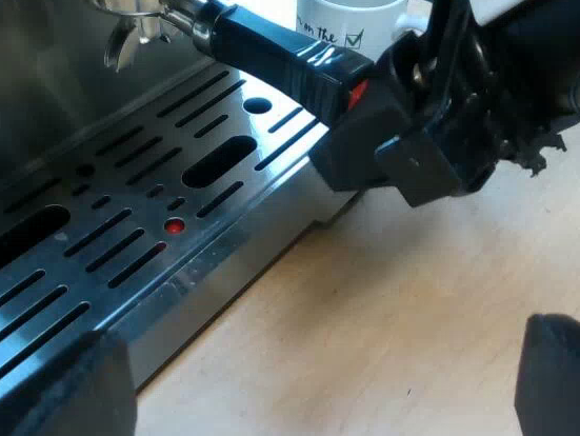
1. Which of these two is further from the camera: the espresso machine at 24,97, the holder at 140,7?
the espresso machine
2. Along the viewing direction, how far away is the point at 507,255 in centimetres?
roughly 40.9 centimetres
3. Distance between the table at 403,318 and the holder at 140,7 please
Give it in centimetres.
roughly 21.8 centimetres
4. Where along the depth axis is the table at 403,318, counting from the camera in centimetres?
roughly 37.1 centimetres
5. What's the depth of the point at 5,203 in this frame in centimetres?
roughly 34.4 centimetres
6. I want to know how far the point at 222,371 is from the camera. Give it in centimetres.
roughly 34.2 centimetres
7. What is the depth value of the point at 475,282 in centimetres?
roughly 39.2 centimetres
